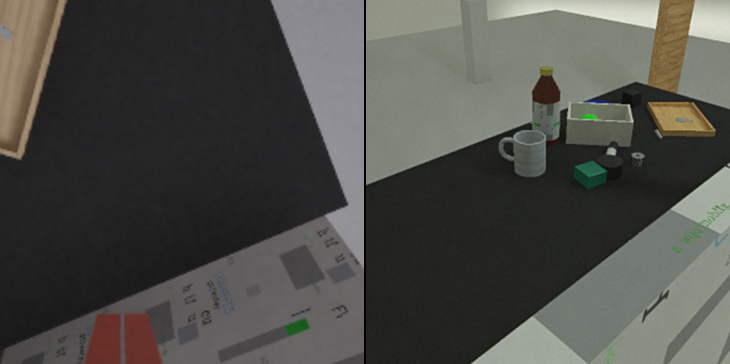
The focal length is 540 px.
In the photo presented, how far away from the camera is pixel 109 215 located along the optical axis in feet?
1.424

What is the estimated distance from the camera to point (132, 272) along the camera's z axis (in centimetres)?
45.9

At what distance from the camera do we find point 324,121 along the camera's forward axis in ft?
4.110

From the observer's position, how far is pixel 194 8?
0.373 metres

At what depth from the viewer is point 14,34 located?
0.363 m

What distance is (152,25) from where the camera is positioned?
1.229 ft

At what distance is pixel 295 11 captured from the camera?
114.1 cm

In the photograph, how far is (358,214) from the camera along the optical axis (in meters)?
1.364
